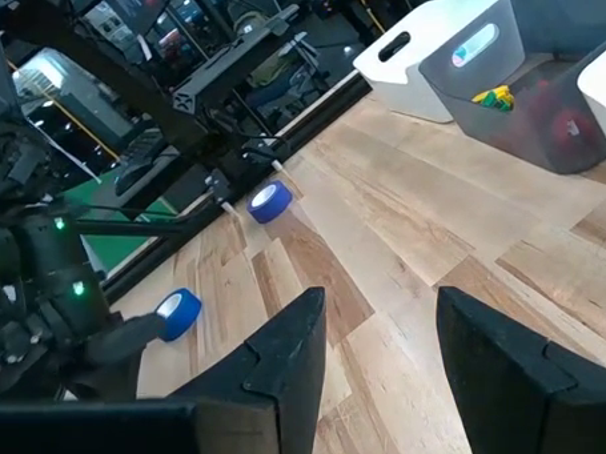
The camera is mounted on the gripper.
### Which is closest to the camera between point [305, 147] and point [433, 181]?
Point [433, 181]

### Which is more close to camera, point [43, 87] or point [267, 301]?
Point [267, 301]

### Depth-wise, point [450, 57] or point [461, 324]: which comes first?
Point [461, 324]

### What's the depth of point [445, 100] in this frame?
16.2 inches

### What is the distance between point [267, 301] and point [445, 100], measured point to point?
10.6 inches

### Distance of point [450, 57] relative to point [43, 87]?
147.7 inches

### How much distance lies between point [433, 181] and point [461, 324], point to point?
13.5 inches

